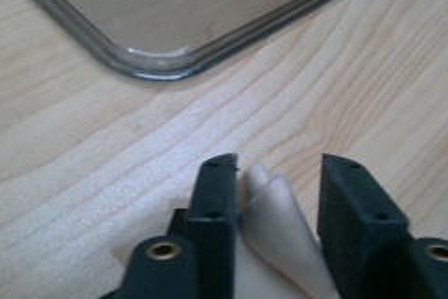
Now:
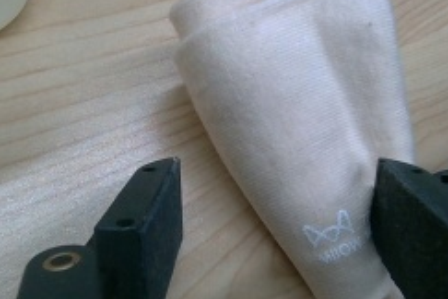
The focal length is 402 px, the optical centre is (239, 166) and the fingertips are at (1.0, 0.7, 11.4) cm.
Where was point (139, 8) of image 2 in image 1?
[73, 185]
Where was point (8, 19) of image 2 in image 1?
out of view
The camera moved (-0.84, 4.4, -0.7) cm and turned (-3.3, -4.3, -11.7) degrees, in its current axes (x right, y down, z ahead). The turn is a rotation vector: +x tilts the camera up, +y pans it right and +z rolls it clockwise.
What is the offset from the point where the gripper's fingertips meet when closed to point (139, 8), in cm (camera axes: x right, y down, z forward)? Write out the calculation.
Same point in image 1: (73, 185)
Lens distortion: small
Without the rotation = (73, 185) rotated by (3.3, 4.3, 11.7) degrees = (109, 132)
Disparity in y = 132 - 8 = 124 px
Pixels from centre = 132 - 166 = -34 px
Depth = (focal length * move down - pixels from centre * move ahead) / disparity = (402 * 4.4 - (-34) * (-0.7)) / 124 = (1768.8 - 23.8) / 124 = 1745 / 124 = 14.1 cm
Right of the camera = (x - centre x) * depth / focal length = (139 - 239) * 14.1 / 402 = -3.5 cm
Down from the camera = (y - centre y) * depth / focal length = (8 - 166) * 14.1 / 402 = -5.5 cm
From the fingertips = (right, down, depth) - fingertips = (-3.5, -5.5, 14.1) - (1.0, 0.7, 11.4) = (-4.5, -6.2, 2.7) cm
If I closed now, would that point be between the fingertips? no
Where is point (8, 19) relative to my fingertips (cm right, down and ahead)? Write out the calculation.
Same point in image 1: out of view, so can't triangulate
Estimated depth ≈ 11.5 cm
Right of the camera = (x - centre x) * depth / focal length = (8 - 239) * 11.5 / 402 = -6.6 cm
Down from the camera = (y - centre y) * depth / focal length = (19 - 166) * 11.5 / 402 = -4.2 cm
From the fingertips = (right, down, depth) - fingertips = (-6.6, -4.2, 11.5) - (1.0, 0.7, 11.4) = (-7.6, -4.9, 0.1) cm
If I closed now, would that point be between the fingertips? no
